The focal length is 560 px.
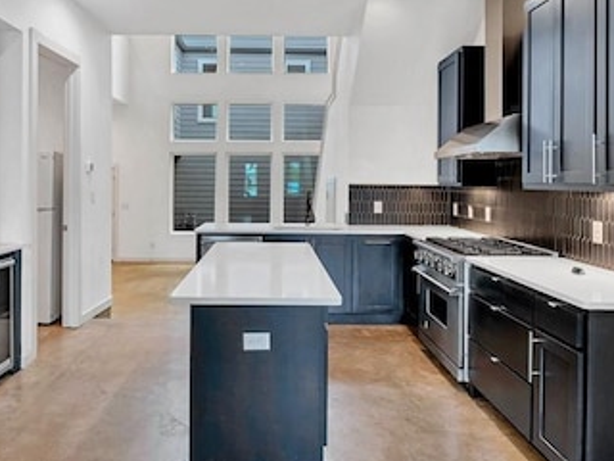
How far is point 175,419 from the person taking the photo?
10.7 ft

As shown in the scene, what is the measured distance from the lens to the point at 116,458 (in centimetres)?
281

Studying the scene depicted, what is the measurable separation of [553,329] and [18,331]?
3.43m

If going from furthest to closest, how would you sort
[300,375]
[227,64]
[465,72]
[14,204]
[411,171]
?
[227,64] → [411,171] → [465,72] → [14,204] → [300,375]

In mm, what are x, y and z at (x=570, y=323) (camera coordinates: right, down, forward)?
(1115, 384, 2537)

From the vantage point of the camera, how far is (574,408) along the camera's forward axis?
2.53 m

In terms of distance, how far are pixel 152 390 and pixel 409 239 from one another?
2.69m

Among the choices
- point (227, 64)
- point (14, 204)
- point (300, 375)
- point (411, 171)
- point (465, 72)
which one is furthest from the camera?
point (227, 64)

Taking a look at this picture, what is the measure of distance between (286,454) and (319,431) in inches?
7.2

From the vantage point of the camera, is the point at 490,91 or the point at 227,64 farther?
the point at 227,64

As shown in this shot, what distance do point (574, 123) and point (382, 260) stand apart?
265cm

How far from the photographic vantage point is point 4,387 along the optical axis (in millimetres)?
3713

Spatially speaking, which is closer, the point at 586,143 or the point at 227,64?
the point at 586,143

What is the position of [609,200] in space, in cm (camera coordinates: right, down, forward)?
(171, -18, 333)

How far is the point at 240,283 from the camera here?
2.64m

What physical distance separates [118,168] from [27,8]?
546 cm

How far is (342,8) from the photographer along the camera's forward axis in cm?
501

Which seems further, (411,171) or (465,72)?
(411,171)

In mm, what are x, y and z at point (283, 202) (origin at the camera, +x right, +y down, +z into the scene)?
(-425, -493, 9453)

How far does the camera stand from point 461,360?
3857mm

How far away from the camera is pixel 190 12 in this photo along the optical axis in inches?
196

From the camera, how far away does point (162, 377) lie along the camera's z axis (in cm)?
393

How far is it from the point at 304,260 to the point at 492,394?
1.32 meters
